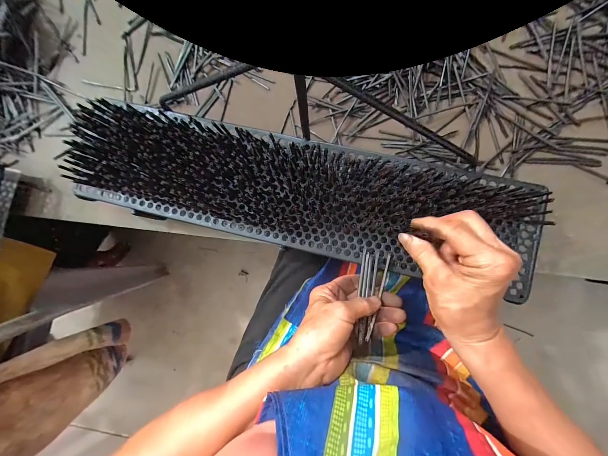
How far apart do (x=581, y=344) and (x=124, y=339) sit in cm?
143.7

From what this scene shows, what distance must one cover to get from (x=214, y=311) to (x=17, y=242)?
60.2 centimetres

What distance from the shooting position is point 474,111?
407 millimetres

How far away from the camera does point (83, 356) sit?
1.945 ft

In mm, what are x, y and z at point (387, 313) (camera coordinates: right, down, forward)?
(94, 96, 291)

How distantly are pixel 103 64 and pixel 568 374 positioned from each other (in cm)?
151.7

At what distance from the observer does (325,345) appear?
24.6 cm

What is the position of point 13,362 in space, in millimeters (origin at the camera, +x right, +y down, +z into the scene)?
(-524, 243, 465)

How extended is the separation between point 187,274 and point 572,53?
1.10 m

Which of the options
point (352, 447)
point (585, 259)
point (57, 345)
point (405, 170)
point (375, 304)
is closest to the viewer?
point (352, 447)

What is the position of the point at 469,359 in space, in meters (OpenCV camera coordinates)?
(0.147, 0.117, 0.229)

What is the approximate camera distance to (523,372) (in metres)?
0.22

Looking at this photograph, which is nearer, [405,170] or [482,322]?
[482,322]

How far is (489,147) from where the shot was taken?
40.8cm

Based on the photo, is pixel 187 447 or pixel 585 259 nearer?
pixel 187 447

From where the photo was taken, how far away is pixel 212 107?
440mm

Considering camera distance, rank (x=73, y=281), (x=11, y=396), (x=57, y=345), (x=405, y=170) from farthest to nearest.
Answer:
1. (x=73, y=281)
2. (x=57, y=345)
3. (x=11, y=396)
4. (x=405, y=170)

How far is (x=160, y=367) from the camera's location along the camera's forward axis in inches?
36.94

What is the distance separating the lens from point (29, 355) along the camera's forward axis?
489 mm

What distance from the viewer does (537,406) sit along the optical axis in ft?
0.69

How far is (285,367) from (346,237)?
164 mm

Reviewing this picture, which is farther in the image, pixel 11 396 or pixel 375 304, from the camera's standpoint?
pixel 11 396

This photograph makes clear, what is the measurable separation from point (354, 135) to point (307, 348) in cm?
32.9
